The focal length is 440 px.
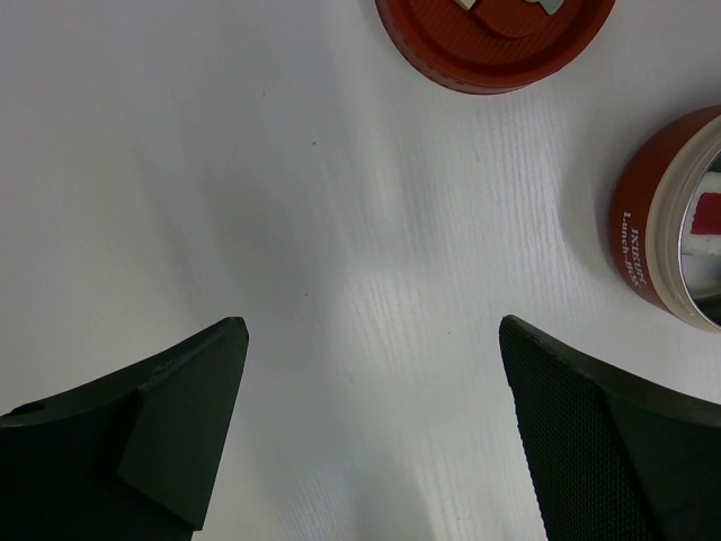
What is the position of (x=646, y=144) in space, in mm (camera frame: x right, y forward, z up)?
(150, 233, 68)

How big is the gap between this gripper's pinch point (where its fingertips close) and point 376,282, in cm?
9.6

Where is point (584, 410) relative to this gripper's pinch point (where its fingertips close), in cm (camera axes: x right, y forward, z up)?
(4.4, -6.0, -0.9)

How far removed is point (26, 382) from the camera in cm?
24.1

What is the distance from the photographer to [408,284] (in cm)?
24.6

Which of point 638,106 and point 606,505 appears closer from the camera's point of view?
point 606,505

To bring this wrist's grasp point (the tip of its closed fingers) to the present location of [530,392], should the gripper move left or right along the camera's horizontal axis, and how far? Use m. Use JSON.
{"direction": "right", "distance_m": 0.044}

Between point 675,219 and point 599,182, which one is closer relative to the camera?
point 675,219

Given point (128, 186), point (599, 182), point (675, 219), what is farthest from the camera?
point (599, 182)

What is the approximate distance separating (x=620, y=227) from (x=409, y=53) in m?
0.14

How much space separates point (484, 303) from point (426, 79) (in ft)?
0.41

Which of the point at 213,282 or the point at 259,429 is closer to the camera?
the point at 213,282

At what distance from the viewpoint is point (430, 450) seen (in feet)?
0.90

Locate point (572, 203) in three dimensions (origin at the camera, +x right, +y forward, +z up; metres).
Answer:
(0.114, 0.242, 0.038)

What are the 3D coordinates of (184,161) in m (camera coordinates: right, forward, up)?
(-0.091, 0.219, 0.055)

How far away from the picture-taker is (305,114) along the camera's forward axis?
0.22 metres

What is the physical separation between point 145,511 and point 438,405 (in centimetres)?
20.4

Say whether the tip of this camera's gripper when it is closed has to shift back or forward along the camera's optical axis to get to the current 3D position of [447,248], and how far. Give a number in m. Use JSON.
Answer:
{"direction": "forward", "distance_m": 0.093}

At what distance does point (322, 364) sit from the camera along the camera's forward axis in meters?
0.25

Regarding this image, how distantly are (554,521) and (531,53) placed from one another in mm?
197

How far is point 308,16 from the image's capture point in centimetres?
20.7

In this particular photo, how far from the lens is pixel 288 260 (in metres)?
0.24

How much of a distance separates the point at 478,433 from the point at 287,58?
240mm

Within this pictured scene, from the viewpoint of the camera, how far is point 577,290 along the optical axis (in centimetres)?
25.6

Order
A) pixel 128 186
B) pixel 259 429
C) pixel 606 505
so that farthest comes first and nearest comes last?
pixel 259 429 → pixel 128 186 → pixel 606 505

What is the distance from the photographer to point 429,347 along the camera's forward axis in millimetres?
257

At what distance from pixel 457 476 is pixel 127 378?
9.66 inches
